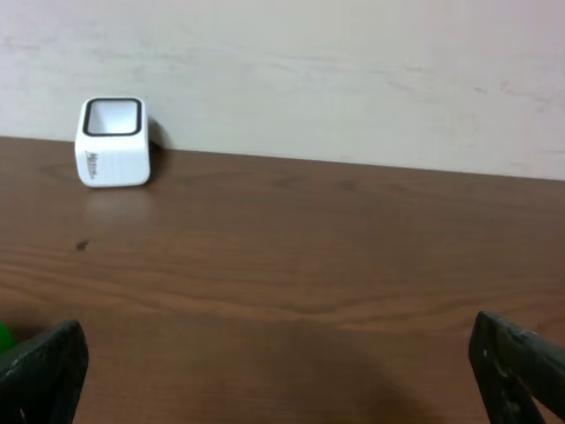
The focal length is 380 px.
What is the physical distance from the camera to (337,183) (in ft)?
1.788

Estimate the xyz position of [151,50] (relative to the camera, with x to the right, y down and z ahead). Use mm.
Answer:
(-185, -227, 527)

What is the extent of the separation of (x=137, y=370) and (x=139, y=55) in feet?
1.431

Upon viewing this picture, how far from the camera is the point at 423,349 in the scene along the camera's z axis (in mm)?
307

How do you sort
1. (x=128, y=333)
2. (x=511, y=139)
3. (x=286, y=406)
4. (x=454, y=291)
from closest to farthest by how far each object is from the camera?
(x=286, y=406) < (x=128, y=333) < (x=454, y=291) < (x=511, y=139)

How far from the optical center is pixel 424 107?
0.558 metres

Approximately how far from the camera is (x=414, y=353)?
0.303m

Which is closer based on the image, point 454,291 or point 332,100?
point 454,291

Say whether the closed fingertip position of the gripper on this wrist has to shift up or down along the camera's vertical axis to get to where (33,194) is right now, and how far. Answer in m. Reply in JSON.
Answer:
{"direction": "up", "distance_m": 0.055}

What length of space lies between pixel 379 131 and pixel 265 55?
0.660ft

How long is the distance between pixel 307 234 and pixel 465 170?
1.071ft

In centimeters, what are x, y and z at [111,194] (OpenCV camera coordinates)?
(-21.5, -2.1, 47.1)

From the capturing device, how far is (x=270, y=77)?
542 mm

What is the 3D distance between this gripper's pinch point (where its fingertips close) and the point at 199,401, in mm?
191

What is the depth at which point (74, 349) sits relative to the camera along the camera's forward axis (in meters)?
0.091

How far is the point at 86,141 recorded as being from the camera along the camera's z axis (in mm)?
451

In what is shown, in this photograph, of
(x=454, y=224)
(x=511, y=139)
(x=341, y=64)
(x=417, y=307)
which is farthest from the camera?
(x=511, y=139)

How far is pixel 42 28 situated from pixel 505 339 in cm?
64.3

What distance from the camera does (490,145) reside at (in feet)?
1.921

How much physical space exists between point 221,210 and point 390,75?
0.302 meters

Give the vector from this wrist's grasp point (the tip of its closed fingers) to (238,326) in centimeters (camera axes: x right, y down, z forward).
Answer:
(-3.3, 5.9, 21.6)

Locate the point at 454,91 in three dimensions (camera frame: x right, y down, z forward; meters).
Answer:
(0.244, -0.171, 0.545)

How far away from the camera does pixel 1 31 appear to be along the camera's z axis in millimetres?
519

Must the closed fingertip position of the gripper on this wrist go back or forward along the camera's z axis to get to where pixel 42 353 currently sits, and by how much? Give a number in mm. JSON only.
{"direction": "back", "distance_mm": 17}

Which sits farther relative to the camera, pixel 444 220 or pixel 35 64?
pixel 35 64

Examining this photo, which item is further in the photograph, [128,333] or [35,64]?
[35,64]

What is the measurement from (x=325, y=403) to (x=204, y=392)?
0.273 ft
